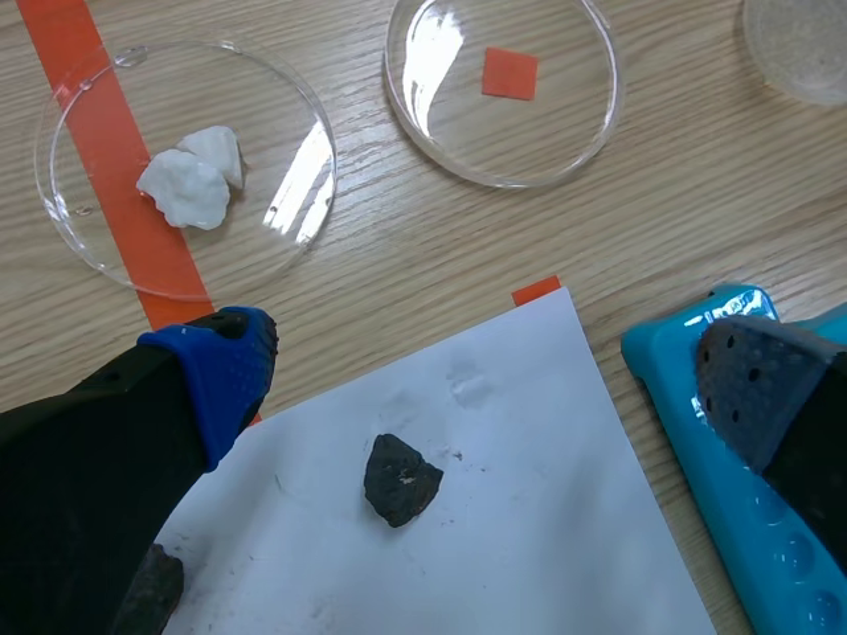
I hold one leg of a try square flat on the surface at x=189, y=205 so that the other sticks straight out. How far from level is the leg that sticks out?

69°.

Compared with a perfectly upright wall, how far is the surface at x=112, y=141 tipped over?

90°.

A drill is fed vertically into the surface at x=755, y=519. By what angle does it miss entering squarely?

3°.

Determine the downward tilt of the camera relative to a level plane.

78°.

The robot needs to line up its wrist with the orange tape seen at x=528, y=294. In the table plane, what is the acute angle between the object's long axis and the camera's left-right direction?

24°.

